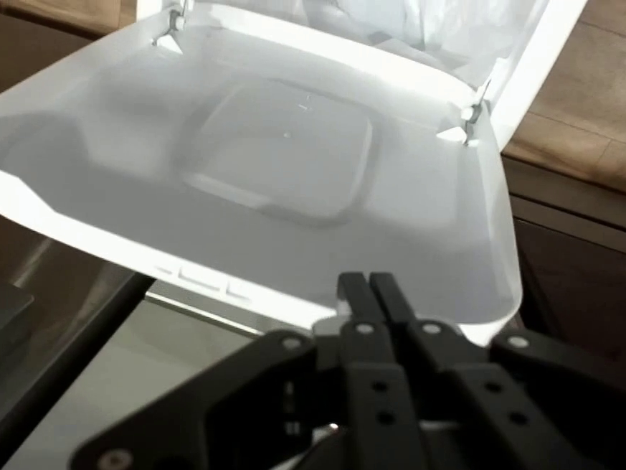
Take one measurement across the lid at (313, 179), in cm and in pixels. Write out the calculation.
Actual span ≈ 26.7 cm
Edges: (12, 88), (513, 240)
Span in pixels = √((513 − 12)² + (240 − 88)²) = 524 px
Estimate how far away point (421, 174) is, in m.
0.34
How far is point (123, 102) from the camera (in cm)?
31.9
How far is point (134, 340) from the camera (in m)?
0.33
